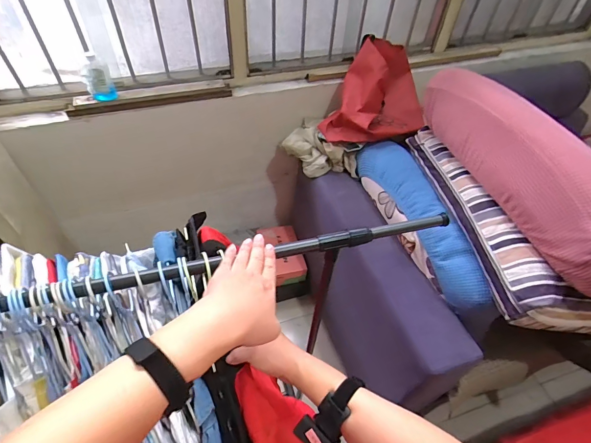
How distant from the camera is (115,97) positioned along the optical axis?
1143mm

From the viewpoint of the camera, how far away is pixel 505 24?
1.60 m

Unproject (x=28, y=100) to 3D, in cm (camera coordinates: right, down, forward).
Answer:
(-90.7, -41.1, 112.5)

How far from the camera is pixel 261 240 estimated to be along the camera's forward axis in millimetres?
516

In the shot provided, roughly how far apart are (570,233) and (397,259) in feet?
1.41

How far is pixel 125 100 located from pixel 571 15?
80.72 inches

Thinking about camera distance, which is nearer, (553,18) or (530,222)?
(530,222)

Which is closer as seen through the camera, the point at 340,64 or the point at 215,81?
the point at 215,81

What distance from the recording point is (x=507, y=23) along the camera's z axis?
1.60 metres

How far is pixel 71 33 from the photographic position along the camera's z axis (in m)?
1.10

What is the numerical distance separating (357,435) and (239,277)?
0.24 metres

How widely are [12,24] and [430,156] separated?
4.474 ft

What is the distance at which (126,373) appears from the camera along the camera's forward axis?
285mm

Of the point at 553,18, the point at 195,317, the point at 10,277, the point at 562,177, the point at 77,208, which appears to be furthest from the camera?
the point at 553,18

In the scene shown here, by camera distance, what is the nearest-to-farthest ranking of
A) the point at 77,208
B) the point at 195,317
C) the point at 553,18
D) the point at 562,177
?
the point at 195,317 → the point at 562,177 → the point at 77,208 → the point at 553,18

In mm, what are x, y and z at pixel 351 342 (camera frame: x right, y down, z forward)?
(218, 477, 1357)

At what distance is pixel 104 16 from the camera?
3.380ft

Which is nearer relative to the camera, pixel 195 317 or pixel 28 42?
pixel 195 317

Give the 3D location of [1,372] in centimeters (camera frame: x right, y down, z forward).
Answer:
(-43.3, 22.3, 48.7)

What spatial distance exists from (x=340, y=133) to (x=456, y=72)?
397 millimetres

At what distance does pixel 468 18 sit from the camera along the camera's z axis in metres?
1.48

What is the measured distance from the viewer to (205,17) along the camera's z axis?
1153 millimetres

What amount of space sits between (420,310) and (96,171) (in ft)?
4.30
